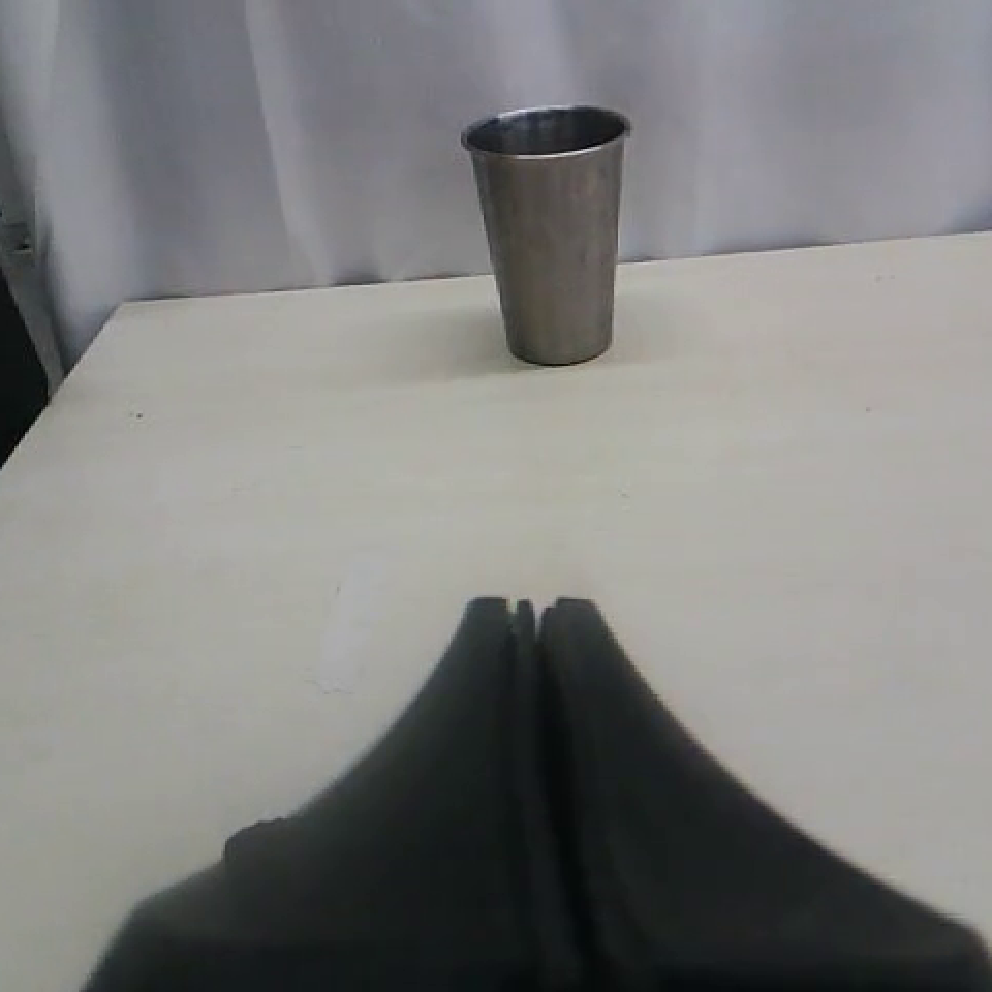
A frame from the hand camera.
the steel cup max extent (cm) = 14.3
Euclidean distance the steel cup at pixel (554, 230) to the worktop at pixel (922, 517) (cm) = 23.1
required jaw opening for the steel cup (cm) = 7.1
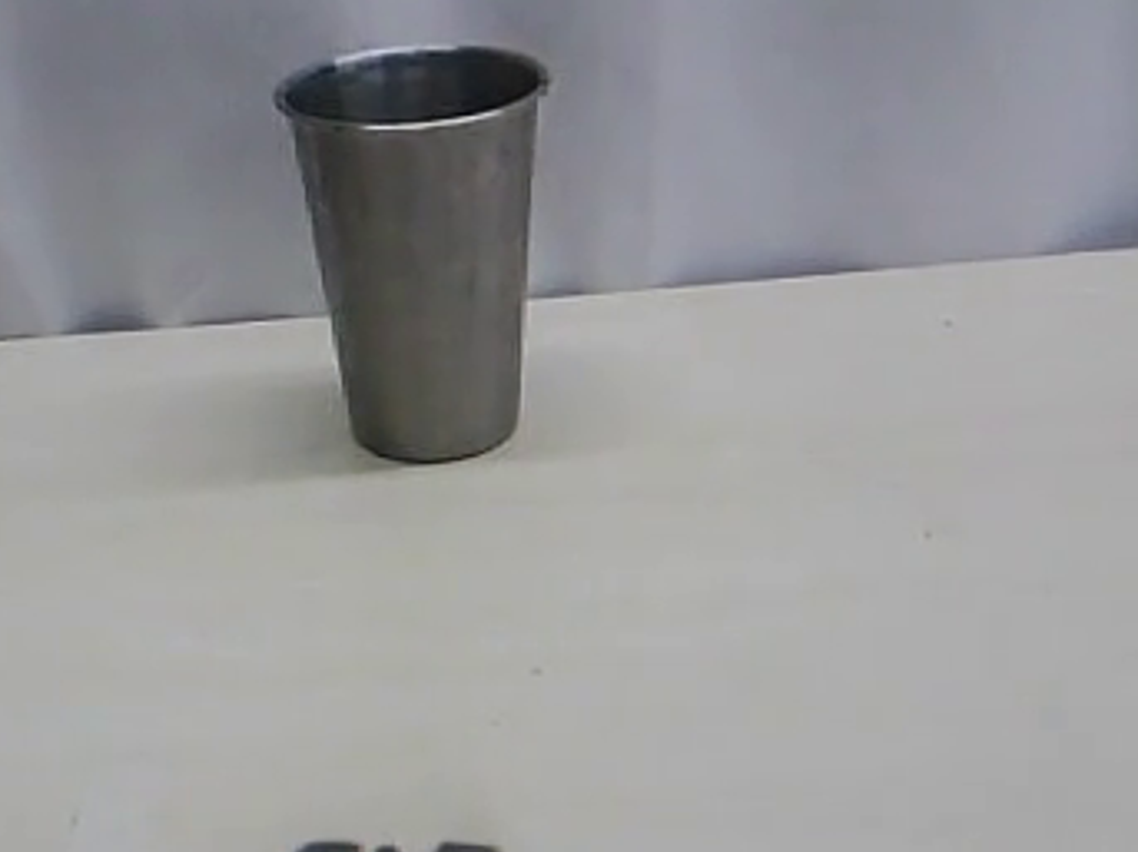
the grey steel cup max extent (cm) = 13.9
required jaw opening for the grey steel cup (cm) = 7.2
